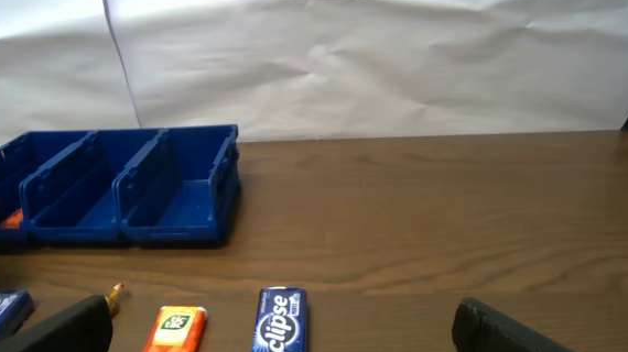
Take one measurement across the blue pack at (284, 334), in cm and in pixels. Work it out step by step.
Real span ~ 3.8 cm
Opposite edges: (253, 334), (306, 334)
Span in pixels = 306 - 253 = 53 px
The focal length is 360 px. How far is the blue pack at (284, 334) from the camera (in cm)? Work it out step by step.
Distance = focal length * real span / span in pixels = 360 * 3.8 / 53 = 25.8 cm
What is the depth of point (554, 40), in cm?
50.6
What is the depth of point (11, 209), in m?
0.450
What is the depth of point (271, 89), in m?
0.566
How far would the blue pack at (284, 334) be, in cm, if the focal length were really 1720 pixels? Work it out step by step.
Distance = focal length * real span / span in pixels = 1720 * 3.8 / 53 = 123.3 cm
